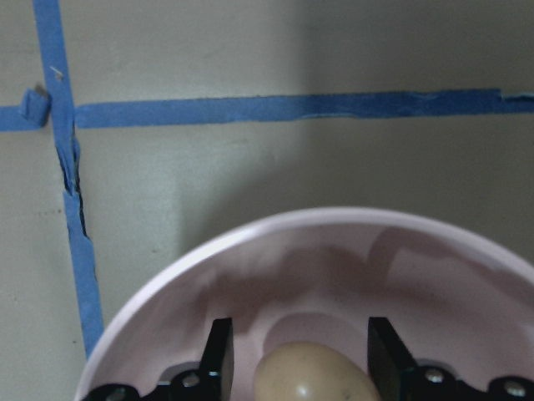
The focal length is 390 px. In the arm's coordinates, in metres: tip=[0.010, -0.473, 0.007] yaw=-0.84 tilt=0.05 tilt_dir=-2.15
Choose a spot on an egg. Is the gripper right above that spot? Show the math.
Egg: pixel (312, 380)
Spot straight below the gripper: (299, 340)
Error right in the picture: about 0.003 m
Error up in the picture: about -0.007 m
Picture right, in the arm's axes = (cos(yaw), sin(yaw)) = (cos(-0.84), sin(-0.84)) = (0.667, -0.745)
Picture up, in the arm's axes = (-sin(yaw), cos(yaw)) = (0.745, 0.667)
Move = error right * picture right + error up * picture up = 0.003 * (0.667, -0.745) + (-0.007) * (0.745, 0.667) = (-0.003, -0.007) m
Goal = tip + move = (0.010, -0.473) + (-0.003, -0.007) = (0.007, -0.480) m
Distance to move = sqrt((-0.003)^2 + (-0.007)^2) = 0.008 m
Lined up (within 0.02 m)? 0.008 < 0.02, so yes
